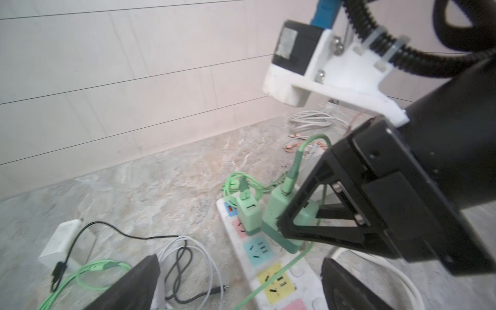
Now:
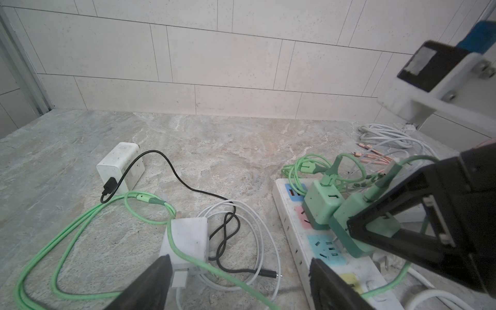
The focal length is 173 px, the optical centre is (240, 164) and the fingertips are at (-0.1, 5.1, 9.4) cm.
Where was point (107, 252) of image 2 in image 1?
out of view
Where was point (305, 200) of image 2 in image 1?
[237, 213]
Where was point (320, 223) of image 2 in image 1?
[249, 231]
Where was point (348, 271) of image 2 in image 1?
[275, 261]
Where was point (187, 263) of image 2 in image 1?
out of view
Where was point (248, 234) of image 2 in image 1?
[200, 260]
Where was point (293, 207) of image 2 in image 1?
[231, 222]
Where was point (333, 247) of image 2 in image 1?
[264, 246]
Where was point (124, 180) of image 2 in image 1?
[72, 260]
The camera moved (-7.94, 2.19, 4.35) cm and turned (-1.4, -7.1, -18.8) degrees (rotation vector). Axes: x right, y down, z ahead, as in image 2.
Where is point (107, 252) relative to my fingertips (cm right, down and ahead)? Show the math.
Same point in image 1: out of view, so can't triangulate
Estimated depth ≈ 20.3 cm
Right of the camera ≈ -15.6 cm
Down from the camera ≈ 9.5 cm
From the fingertips = (right, down, depth) − fingertips = (-15.6, 9.5, 20.3) − (-0.1, 5.1, 9.4) = (-15.5, 4.4, 10.9) cm
Would closing now pinch that exact spot? no
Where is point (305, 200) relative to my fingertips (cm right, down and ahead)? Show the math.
Same point in image 1: (237, 213)
Lens distortion: small
Corrected for the turn = (237, 213) rotated by (1.4, 7.1, 18.8) degrees = (243, 208)
Parallax in x = 243 − 305 = -62 px
Pixels from centre = 243 − 240 = 3 px
Depth = (focal length × move right − pixels from centre × move ahead) / parallax = (173 × (-7.94) − 3 × 4.35) / (-62) = (-1373.62 − 13.05) / (-62) = -1386.67 / (-62) = 22.4 cm
Right of the camera ≈ 8.4 cm
Down from the camera ≈ 4.2 cm
From the fingertips = (right, down, depth) − fingertips = (8.4, 4.2, 22.4) − (-0.1, 5.1, 9.4) = (8.5, -0.9, 13.0) cm
Would closing now pinch that exact spot? no
